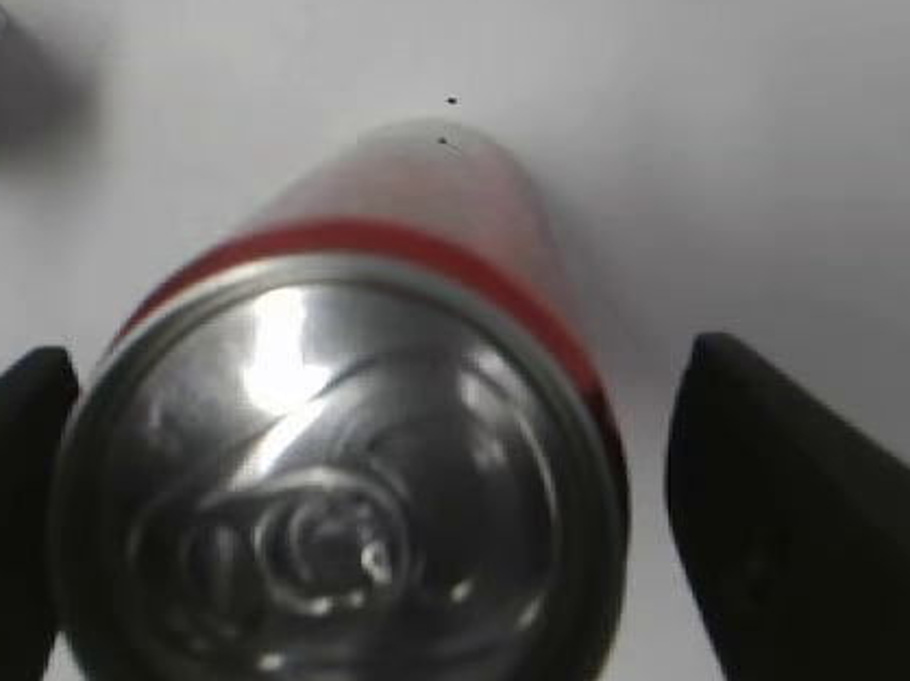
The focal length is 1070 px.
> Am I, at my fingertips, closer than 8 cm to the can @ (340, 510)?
Yes.
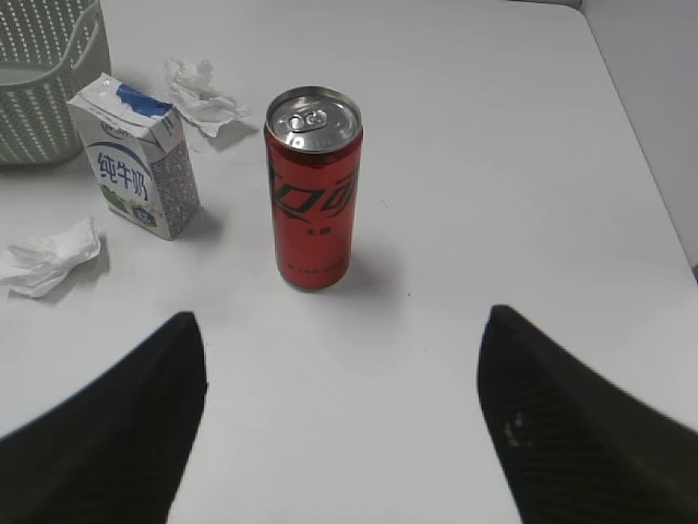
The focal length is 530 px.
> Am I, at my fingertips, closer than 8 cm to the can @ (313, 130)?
No.
